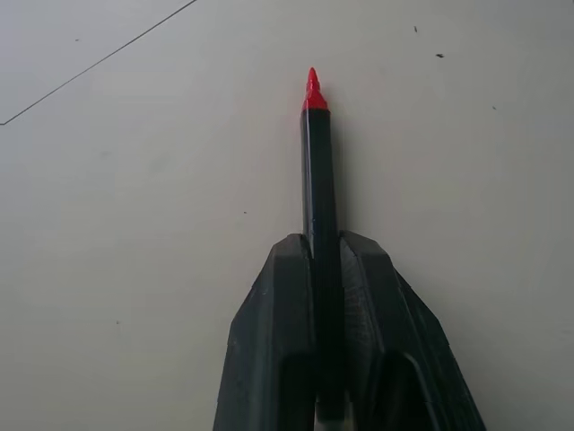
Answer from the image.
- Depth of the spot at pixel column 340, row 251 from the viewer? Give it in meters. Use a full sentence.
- The depth of the spot at pixel column 340, row 251 is 0.091 m.
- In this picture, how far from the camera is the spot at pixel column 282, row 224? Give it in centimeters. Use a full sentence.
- In this image, the depth of the spot at pixel column 282, row 224 is roughly 11.0 cm.
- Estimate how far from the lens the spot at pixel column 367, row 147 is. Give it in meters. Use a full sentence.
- The spot at pixel column 367, row 147 sits 0.119 m from the camera.
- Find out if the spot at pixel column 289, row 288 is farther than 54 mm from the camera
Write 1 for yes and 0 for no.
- 1
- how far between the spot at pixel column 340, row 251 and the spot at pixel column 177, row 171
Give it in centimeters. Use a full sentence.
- Going straight from the spot at pixel column 340, row 251 to the spot at pixel column 177, row 171 covers 6.2 cm.
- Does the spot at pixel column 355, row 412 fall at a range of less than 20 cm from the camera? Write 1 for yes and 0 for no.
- 1
